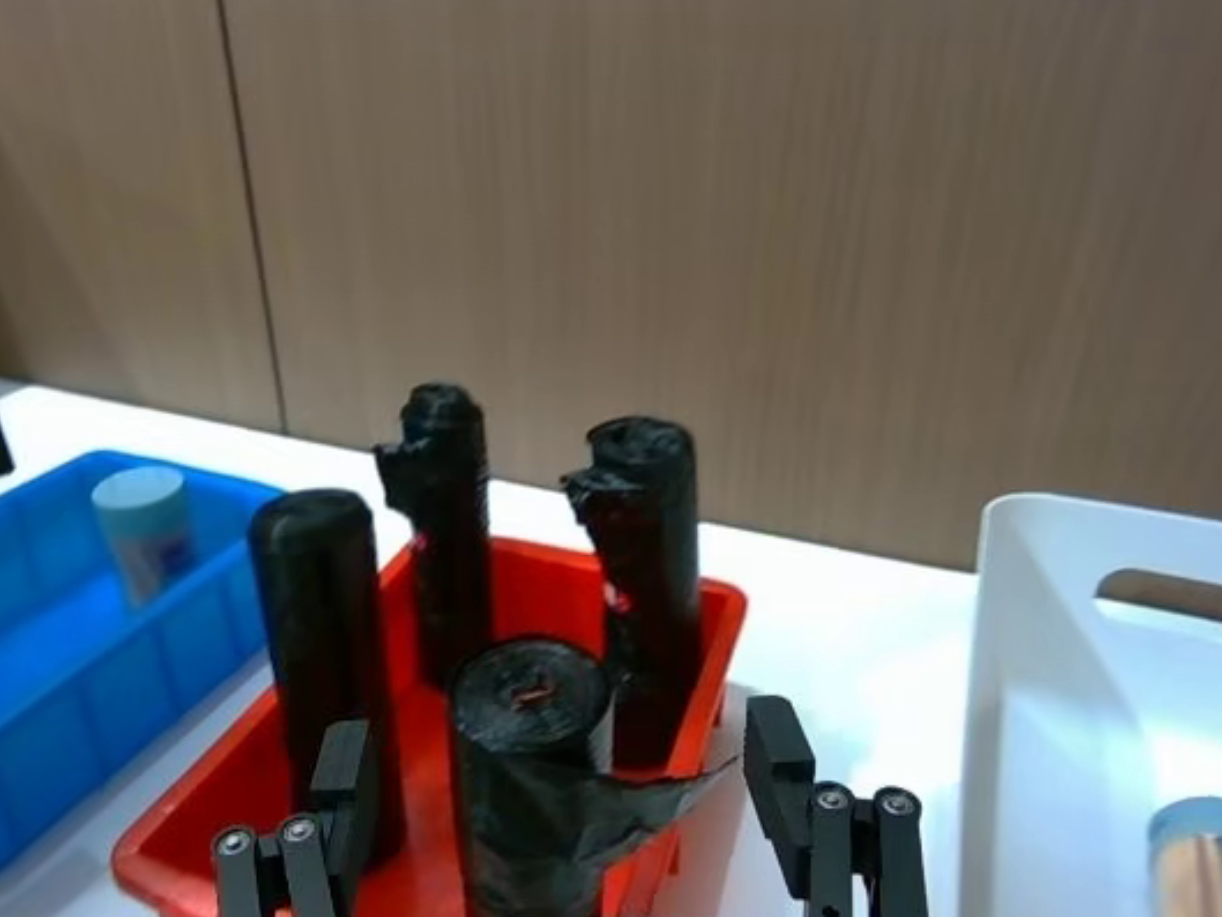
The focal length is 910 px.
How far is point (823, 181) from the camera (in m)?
0.52
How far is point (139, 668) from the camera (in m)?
0.43
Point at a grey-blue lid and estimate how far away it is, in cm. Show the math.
Position in the image: (139, 502)
Endpoints: (93, 501), (185, 501)
Size in the image = 185 - 93 = 92 px
Real size: about 4.9 cm
Distance from the camera = focal length * real size / size in the image = 910 * 4.9 / 92 = 48.5 cm
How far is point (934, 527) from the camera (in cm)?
57.3
